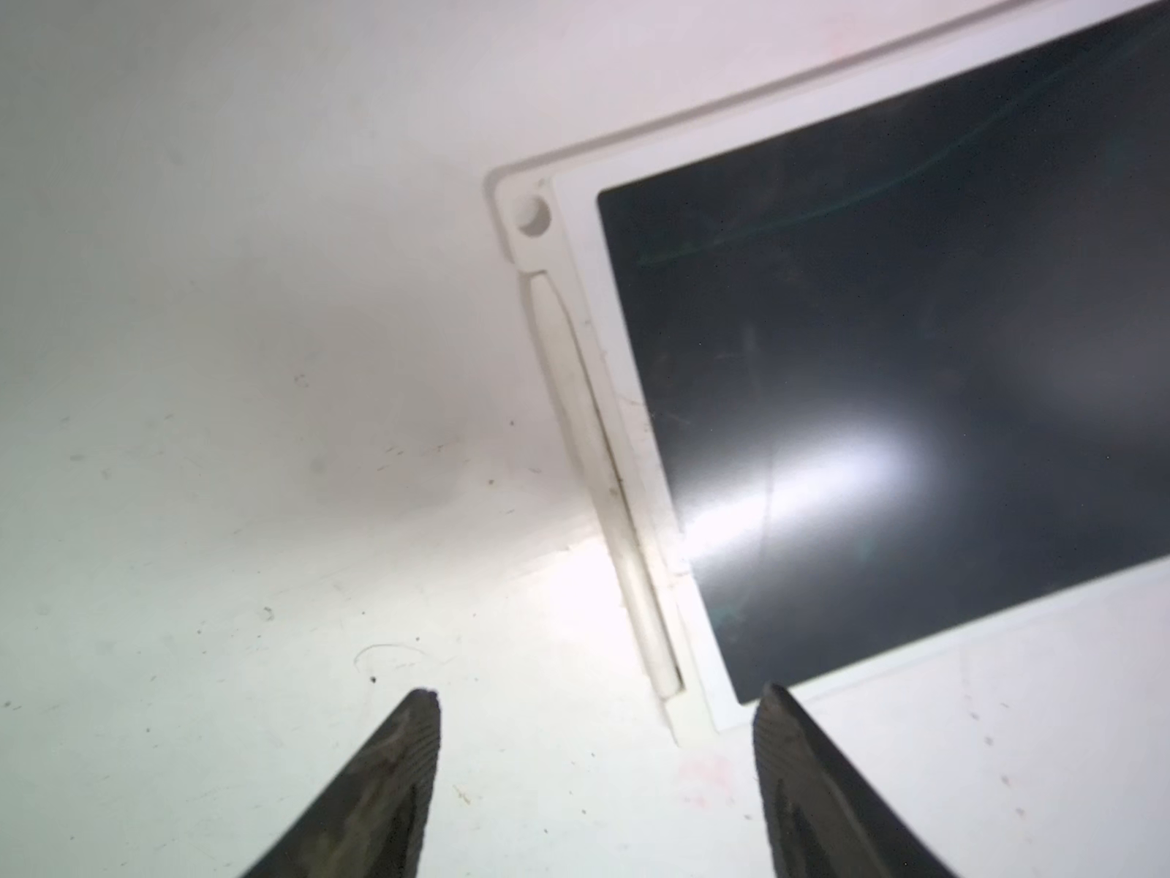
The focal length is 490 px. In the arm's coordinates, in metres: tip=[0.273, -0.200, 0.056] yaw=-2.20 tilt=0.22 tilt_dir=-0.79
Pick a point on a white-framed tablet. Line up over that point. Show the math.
White-framed tablet: at (547, 193)
Going straight down, the gripper lands at: (594, 577)
Offset right in the image ≈ -0.011 m
Offset up in the image ≈ 0.095 m
Image right, in the arm's axes = (cos(yaw), sin(yaw)) = (cos(-2.20), sin(-2.20)) = (-0.589, -0.808)
Image up, in the arm's axes = (-sin(yaw), cos(yaw)) = (0.808, -0.589)
Move = offset right × image right + offset up × image up = -0.011 × (-0.589, -0.808) + 0.095 × (0.808, -0.589) = (0.083, -0.047) m
New position = tip + move = (0.273, -0.200) + (0.083, -0.047) = (0.356, -0.247) m
Distance to move = √(0.083² + (-0.047)²) = 0.095 m
Lined up before the move (within 0.02 m)? 0.095 ≥ 0.02, so no
